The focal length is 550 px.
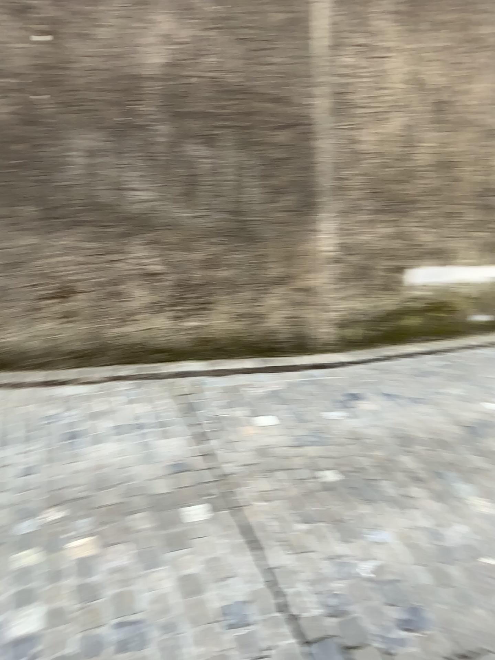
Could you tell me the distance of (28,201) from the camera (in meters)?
3.04

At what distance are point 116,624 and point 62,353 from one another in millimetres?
1959

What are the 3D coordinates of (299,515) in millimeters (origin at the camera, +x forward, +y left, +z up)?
(2092, -193, -715)

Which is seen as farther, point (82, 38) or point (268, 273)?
point (268, 273)

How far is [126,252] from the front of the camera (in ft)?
10.5

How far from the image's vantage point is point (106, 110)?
3018mm

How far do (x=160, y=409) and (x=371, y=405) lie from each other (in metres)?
1.14

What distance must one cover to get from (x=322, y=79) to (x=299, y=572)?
8.84 ft

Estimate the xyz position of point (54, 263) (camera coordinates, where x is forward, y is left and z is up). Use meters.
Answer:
(3.14, 1.11, 0.37)

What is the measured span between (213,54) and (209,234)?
100cm

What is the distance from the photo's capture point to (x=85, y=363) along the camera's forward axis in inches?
131

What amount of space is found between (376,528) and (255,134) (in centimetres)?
226

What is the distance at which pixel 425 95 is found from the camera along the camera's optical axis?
11.5 feet

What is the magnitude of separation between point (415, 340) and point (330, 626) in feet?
8.48

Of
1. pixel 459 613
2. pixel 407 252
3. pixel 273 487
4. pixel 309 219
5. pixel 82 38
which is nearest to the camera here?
pixel 459 613

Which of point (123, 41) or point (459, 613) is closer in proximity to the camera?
point (459, 613)

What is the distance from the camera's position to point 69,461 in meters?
2.39

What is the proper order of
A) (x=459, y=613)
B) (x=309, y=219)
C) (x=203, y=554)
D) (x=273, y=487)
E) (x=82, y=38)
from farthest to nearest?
(x=309, y=219), (x=82, y=38), (x=273, y=487), (x=203, y=554), (x=459, y=613)

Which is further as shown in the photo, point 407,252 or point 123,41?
point 407,252

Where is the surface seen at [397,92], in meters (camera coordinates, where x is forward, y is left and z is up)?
(3.43, -0.93, 1.47)

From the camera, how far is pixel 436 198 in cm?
371

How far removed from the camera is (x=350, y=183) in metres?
3.44

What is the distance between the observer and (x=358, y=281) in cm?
360
